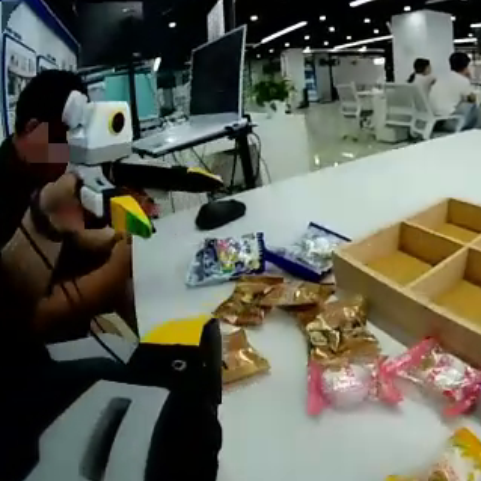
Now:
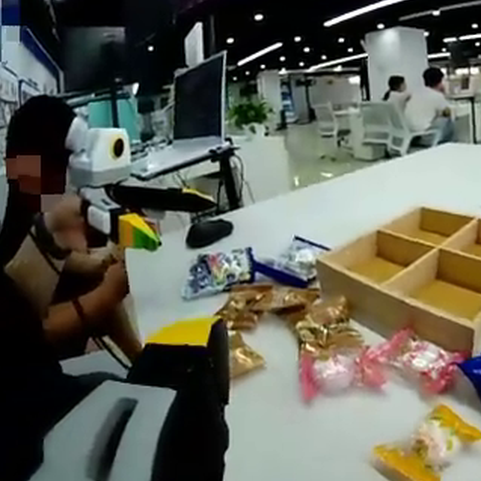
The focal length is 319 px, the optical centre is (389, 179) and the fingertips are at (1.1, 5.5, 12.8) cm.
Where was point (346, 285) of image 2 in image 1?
[364, 284]
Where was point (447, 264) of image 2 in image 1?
[475, 265]
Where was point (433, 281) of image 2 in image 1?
[461, 283]
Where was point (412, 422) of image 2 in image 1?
[431, 448]
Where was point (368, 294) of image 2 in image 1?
[388, 296]
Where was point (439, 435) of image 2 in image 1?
[460, 466]
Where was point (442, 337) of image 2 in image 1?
[469, 351]
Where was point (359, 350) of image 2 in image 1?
[375, 360]
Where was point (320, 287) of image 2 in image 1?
[335, 282]
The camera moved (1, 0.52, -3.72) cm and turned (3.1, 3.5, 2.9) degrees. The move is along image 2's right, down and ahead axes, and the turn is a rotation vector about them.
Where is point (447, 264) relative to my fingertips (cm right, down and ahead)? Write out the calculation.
Same point in image 1: (475, 265)
Lens distortion: too large to triangulate
Depth by eye ≈ 35.6 cm
Right of the camera ≈ 6.7 cm
Down from the camera ≈ 9.9 cm
From the fingertips = (right, down, depth) − fingertips = (6.7, 9.9, 35.6) − (1.1, 5.5, 12.8) = (5.6, 4.4, 22.8) cm
Would closing now pinch that exact spot? no
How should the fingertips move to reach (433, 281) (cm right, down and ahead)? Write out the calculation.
Same point in image 1: (461, 283)
Lens distortion: small
Without the rotation = (461, 283) rotated by (-3.1, -3.5, -2.9) degrees = (448, 298)
Disparity in y = 298 − 281 = 17 px
Pixels from centre = 298 − 179 = 119 px
Depth = (focal length × move down − pixels from centre × move ahead) ÷ disparity = (319 × 0.52 − 119 × (-3.72)) ÷ 17 = (165.88 − (-442.68)) ÷ 17 = 608.56 ÷ 17 = 35.8 cm
Right of the camera ≈ 5.1 cm
Down from the camera ≈ 11.9 cm
From the fingertips = (right, down, depth) − fingertips = (5.1, 11.9, 35.8) − (1.1, 5.5, 12.8) = (4.0, 6.4, 23.0) cm
Would closing now pinch that exact spot? no
